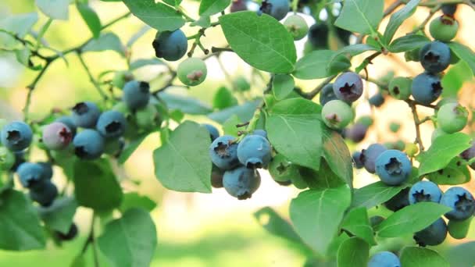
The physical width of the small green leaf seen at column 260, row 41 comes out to 0.02m.
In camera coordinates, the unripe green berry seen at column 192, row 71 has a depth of 0.40m.
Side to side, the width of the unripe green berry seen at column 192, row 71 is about 0.01m.
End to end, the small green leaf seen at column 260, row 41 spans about 0.03m.
